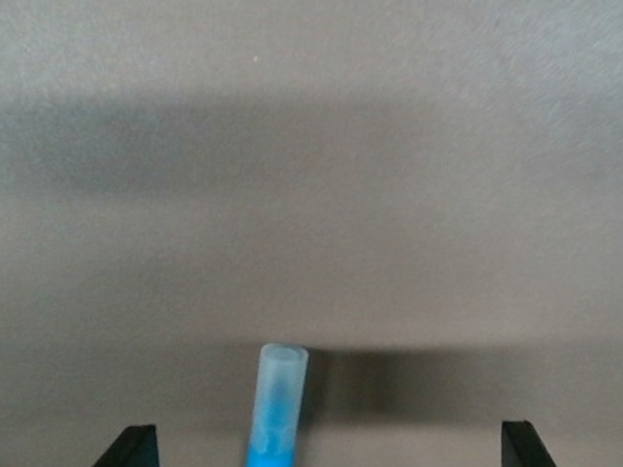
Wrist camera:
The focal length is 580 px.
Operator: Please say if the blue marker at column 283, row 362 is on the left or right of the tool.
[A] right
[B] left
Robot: B
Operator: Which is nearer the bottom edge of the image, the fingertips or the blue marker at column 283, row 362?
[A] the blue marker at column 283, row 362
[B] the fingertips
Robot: B
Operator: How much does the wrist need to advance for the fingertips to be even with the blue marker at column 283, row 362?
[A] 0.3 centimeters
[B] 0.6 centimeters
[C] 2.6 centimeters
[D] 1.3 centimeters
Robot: C
